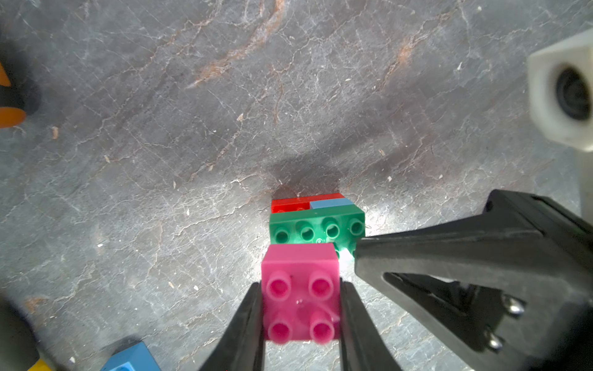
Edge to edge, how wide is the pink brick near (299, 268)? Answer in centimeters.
3.0 cm
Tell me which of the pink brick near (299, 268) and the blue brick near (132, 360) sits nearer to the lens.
the pink brick
